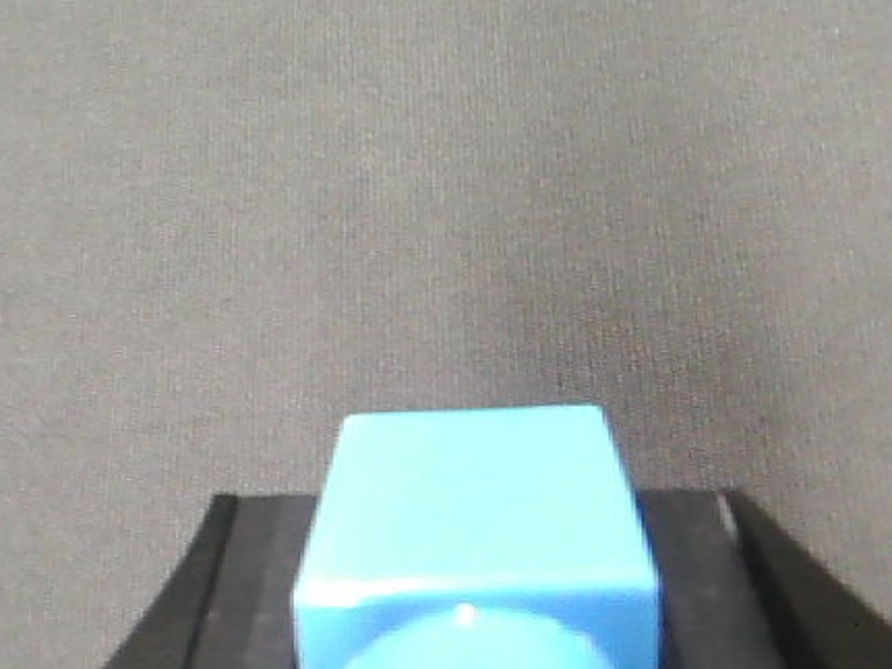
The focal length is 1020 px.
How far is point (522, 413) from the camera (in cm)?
11.2
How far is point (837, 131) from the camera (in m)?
0.328
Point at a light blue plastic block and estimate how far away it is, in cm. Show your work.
Pixel: (481, 620)
Endpoints: (294, 614), (659, 614)
Size in the image = 659 - 294 = 365 px
Physical size ≈ 3.0 cm
Depth = focal length × physical size / size in the image = 1020 × 3.0 / 365 = 8.4 cm
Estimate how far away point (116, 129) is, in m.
0.371
